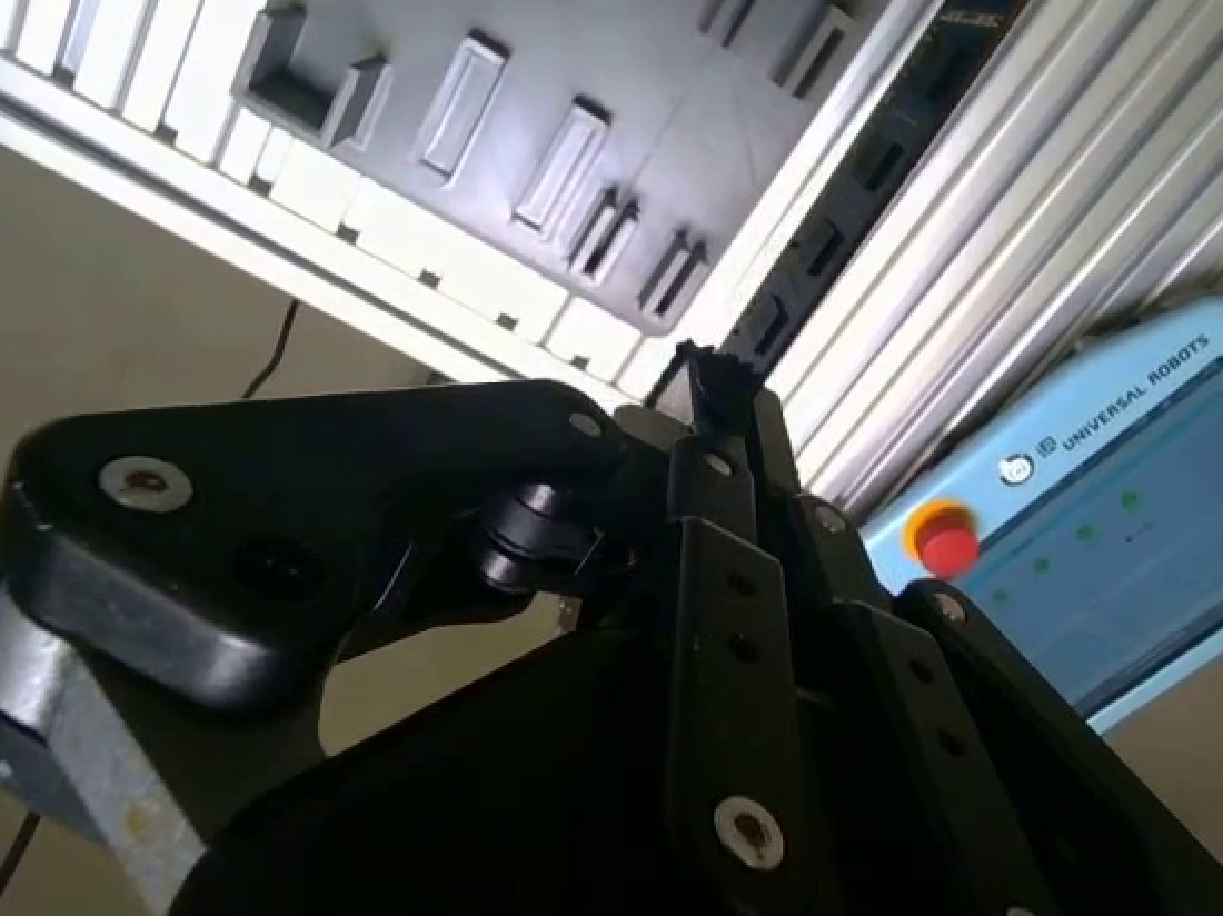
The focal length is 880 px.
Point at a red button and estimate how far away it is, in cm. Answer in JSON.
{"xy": [948, 543], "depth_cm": 41.9}
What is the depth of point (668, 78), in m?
0.358
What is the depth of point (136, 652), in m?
0.066
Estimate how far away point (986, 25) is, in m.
0.133
